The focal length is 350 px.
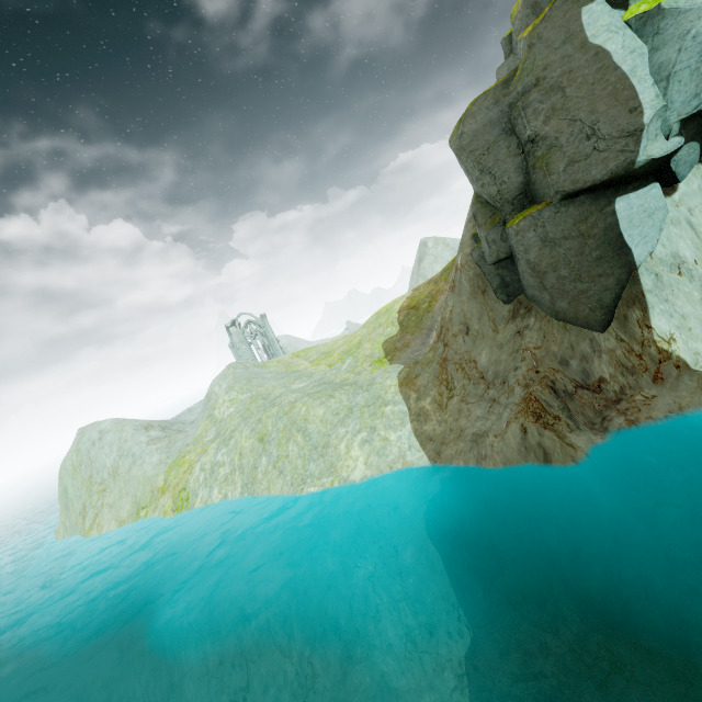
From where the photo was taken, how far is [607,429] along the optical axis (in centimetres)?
1251

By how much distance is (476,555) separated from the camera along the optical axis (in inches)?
523

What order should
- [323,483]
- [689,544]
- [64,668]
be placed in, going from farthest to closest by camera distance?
1. [64,668]
2. [323,483]
3. [689,544]

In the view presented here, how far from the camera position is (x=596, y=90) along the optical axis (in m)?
11.8

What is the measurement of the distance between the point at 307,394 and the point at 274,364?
14.1 m

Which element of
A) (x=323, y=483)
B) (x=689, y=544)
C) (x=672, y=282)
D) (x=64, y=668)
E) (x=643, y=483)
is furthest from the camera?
(x=64, y=668)

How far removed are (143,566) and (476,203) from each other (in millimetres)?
30408

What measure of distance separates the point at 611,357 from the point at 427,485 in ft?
29.4

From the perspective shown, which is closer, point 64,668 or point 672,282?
point 672,282

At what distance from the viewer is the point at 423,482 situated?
15.8 meters

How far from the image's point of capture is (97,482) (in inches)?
1275

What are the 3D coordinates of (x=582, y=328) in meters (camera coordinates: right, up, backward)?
(9.11, 0.88, -13.79)

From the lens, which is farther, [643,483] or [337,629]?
[337,629]

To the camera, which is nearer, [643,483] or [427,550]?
[643,483]

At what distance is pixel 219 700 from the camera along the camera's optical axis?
15766 millimetres

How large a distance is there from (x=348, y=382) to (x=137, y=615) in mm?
19935

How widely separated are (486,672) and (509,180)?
1739cm

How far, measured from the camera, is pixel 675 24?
10.5 meters

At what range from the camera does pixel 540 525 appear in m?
12.4

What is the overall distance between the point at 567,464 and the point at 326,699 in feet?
41.3

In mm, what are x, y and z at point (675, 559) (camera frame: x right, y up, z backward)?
(9278, -5981, -10047)

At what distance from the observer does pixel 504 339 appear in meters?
16.2

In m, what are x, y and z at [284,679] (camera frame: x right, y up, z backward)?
(-2.88, -14.24, -15.22)
